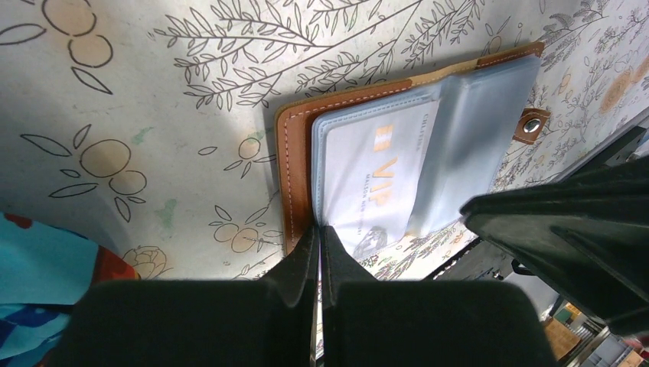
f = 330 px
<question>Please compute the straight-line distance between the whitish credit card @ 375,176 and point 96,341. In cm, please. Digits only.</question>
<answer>12.4</answer>
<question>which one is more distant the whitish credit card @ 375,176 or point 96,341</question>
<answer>whitish credit card @ 375,176</answer>
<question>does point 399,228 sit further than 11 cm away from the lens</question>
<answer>yes</answer>
